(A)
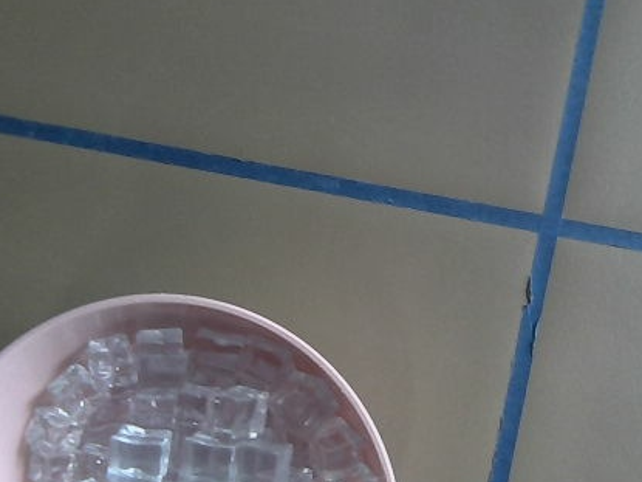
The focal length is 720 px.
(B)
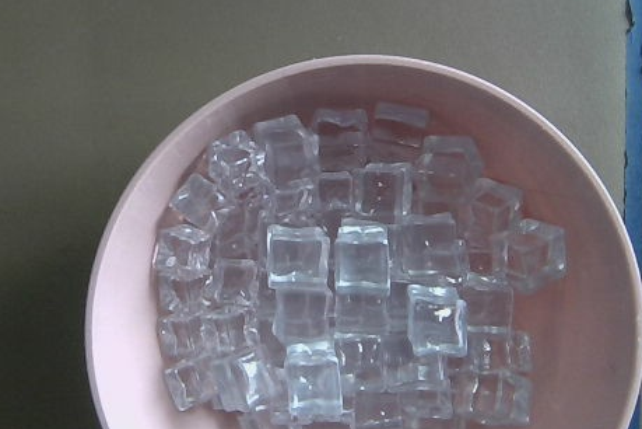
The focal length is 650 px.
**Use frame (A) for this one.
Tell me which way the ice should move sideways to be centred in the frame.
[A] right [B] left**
A

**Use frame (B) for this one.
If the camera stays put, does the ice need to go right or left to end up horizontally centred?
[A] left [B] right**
A

